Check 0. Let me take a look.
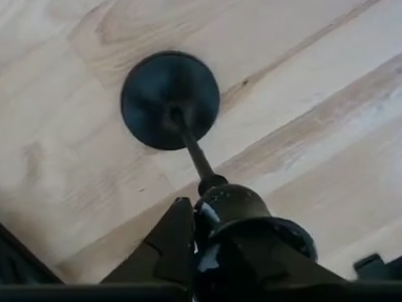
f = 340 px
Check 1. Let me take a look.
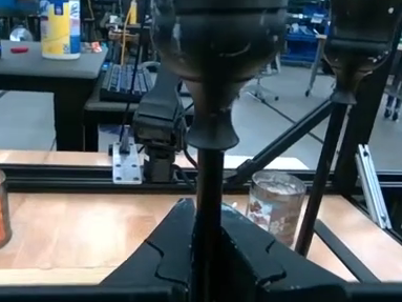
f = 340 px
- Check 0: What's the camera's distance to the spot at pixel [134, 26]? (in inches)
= 8.3
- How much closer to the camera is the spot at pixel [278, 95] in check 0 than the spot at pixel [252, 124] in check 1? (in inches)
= 135.3
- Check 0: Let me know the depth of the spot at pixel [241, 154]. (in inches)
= 10.4
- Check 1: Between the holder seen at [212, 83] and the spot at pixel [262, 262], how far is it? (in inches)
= 1.5
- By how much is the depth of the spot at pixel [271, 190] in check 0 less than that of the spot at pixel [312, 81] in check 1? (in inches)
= 203.8
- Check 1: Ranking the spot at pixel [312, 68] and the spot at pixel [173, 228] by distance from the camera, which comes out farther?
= spot at pixel [312, 68]
